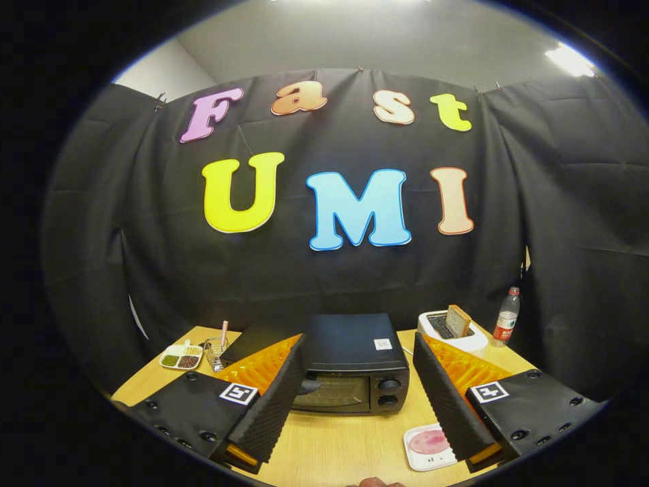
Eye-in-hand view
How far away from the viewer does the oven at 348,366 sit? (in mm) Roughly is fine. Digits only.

294

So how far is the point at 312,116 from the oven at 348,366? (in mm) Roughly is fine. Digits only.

877

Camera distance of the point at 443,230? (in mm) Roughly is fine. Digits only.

710

